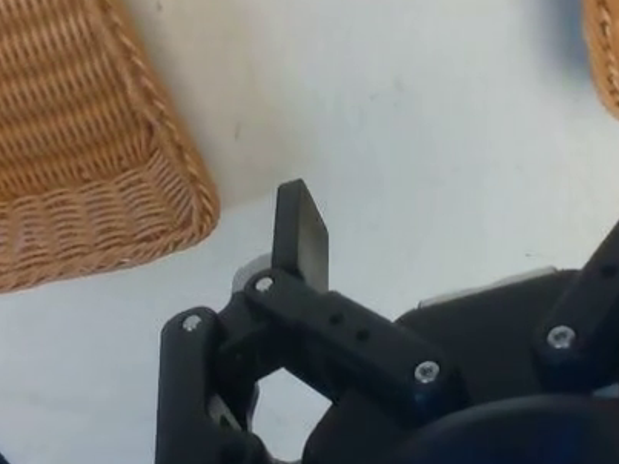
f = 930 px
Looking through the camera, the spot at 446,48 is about 51.2 cm away.
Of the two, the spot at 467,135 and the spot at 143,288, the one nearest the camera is the spot at 467,135.
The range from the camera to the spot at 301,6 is 49.9 cm.
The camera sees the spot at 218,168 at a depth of 57.5 cm.
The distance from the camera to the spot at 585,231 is 59.7 cm.
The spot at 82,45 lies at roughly 50.4 cm from the camera.
